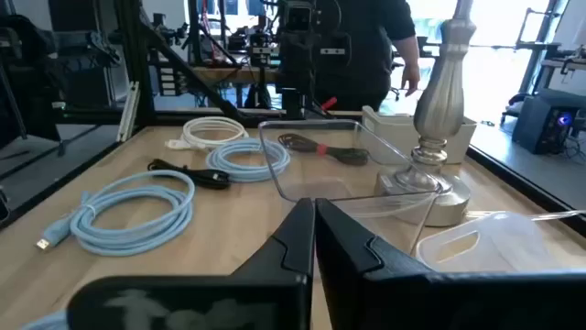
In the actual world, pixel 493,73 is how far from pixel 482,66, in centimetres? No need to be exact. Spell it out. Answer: eighteen centimetres
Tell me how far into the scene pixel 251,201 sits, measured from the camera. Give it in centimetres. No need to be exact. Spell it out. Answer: forty-three centimetres
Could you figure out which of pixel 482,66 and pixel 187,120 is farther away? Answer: pixel 482,66
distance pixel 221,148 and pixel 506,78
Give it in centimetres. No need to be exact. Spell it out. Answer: four hundred seventy-three centimetres
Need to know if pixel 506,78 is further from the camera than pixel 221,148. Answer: yep
